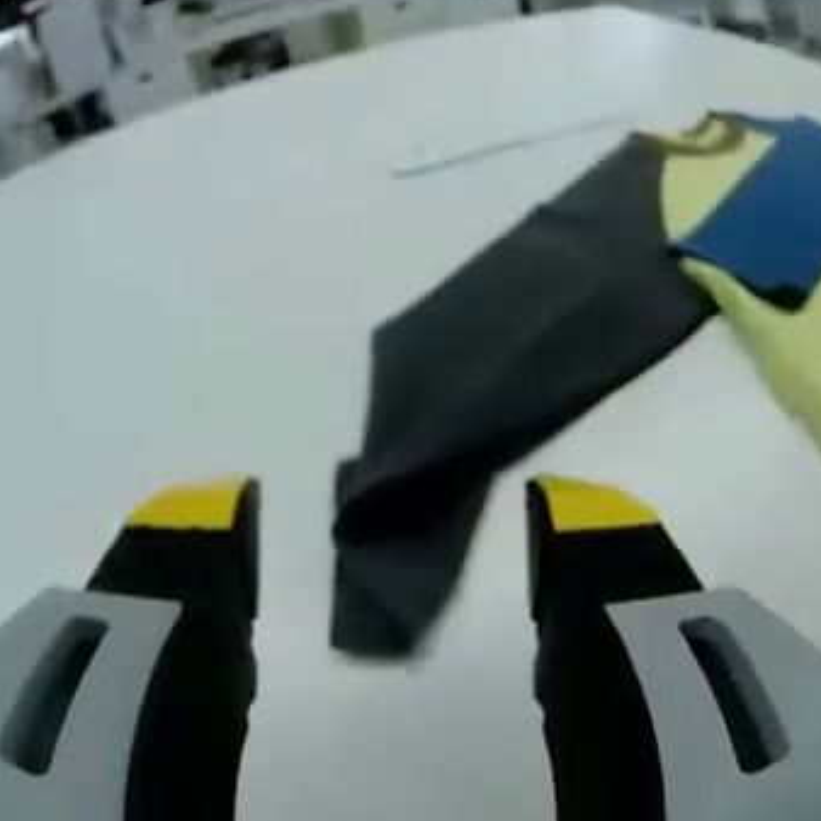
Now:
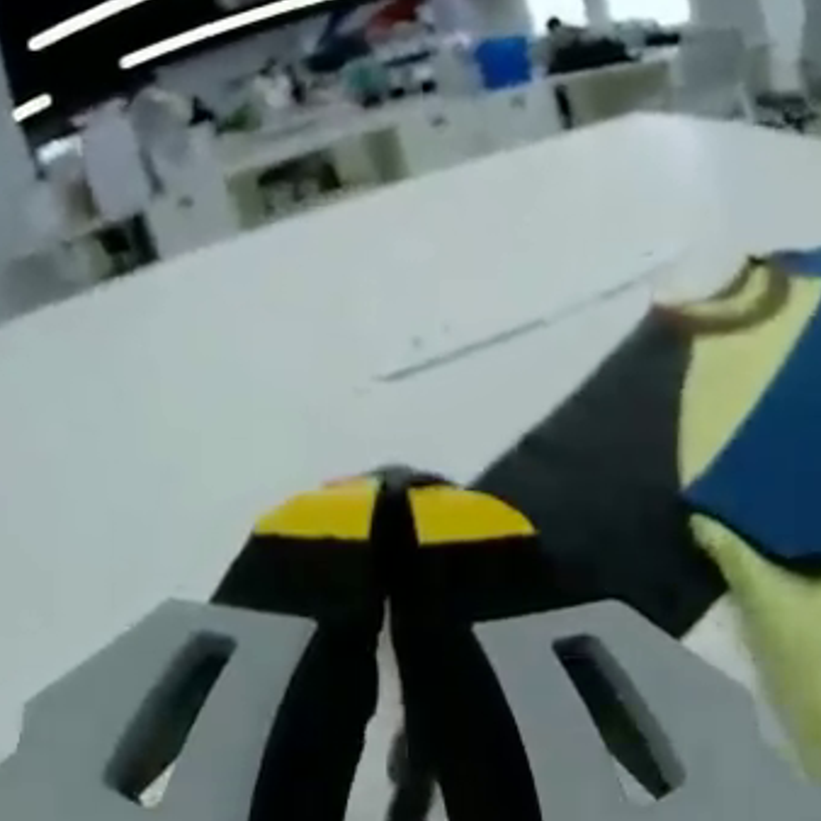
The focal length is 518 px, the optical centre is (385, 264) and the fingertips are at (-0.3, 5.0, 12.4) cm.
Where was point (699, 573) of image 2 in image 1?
[693, 294]
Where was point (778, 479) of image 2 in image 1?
[749, 244]
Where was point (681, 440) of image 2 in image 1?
[664, 214]
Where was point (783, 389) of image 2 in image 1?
[744, 194]
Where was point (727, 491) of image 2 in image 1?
[708, 246]
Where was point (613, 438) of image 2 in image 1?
[607, 209]
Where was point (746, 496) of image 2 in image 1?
[725, 250]
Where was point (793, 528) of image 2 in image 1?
[767, 271]
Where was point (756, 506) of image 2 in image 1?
[734, 257]
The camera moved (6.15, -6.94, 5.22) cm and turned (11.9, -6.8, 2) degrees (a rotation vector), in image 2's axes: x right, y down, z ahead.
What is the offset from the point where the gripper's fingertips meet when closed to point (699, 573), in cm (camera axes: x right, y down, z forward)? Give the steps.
In image 1: (693, 294)
Lens distortion: too large to triangulate
Depth by eye ≈ 15.3 cm
Right of the camera ≈ 12.8 cm
Down from the camera ≈ 12.6 cm
Offset = (right, down, depth) - fingertips = (12.8, 12.6, 15.3) - (-0.3, 5.0, 12.4) = (13.1, 7.6, 2.9) cm
If I closed now, would that point be between the fingertips? no
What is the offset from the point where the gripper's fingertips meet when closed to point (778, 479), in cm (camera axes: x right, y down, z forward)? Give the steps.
In image 1: (749, 244)
Lens distortion: too large to triangulate
Depth by eye ≈ 17.2 cm
Right of the camera ≈ 18.2 cm
Down from the camera ≈ 10.0 cm
Offset = (right, down, depth) - fingertips = (18.2, 10.0, 17.2) - (-0.3, 5.0, 12.4) = (18.5, 5.0, 4.8) cm
If I closed now, would that point be between the fingertips? no
